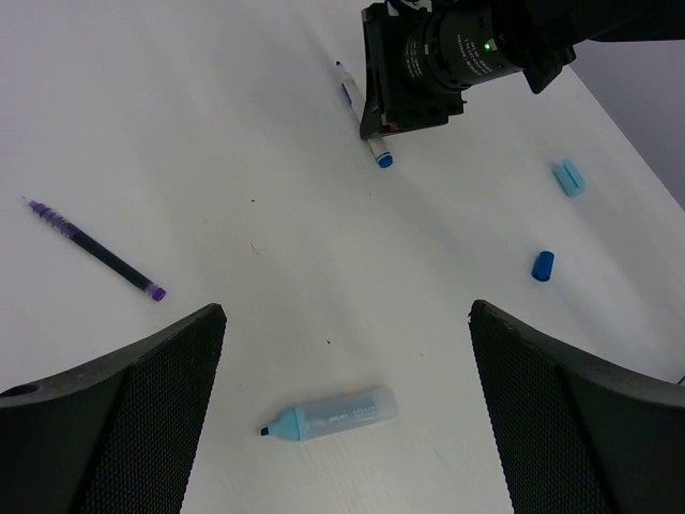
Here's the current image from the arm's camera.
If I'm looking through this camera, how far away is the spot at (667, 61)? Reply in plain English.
The spot at (667, 61) sits 60 cm from the camera.
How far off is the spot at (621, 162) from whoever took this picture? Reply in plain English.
The range from the camera to the spot at (621, 162) is 58 cm.
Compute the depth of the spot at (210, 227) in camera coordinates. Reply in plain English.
In this image, the depth of the spot at (210, 227) is roughly 34 cm.
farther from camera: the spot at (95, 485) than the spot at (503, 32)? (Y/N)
N
